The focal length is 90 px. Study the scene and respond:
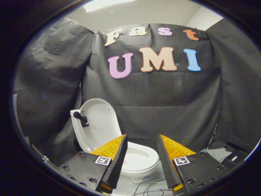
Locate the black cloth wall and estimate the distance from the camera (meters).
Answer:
[160, 103], 0.775 meters

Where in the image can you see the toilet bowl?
(139, 160)

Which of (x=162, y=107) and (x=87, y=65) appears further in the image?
(x=87, y=65)

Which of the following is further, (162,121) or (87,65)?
(87,65)

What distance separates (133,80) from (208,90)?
77.2 centimetres

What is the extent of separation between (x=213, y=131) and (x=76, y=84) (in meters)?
1.608

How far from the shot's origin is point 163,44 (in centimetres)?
71.9

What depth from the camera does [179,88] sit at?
0.715 metres

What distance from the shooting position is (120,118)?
87.5cm

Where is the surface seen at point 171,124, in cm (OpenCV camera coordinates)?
(38.3, 28.3, 74.3)

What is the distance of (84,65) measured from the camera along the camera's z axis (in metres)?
0.877

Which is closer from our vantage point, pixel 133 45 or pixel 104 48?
pixel 133 45

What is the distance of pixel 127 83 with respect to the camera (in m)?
0.861

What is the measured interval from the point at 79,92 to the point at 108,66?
0.457 m

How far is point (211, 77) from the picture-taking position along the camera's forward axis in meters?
0.603

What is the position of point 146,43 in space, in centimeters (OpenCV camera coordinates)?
(13.9, -65.2, 76.2)

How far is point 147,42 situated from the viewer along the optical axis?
75.7 cm

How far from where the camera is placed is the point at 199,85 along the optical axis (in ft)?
2.147

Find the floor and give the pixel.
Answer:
(157, 174)

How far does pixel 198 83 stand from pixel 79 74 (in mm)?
1238
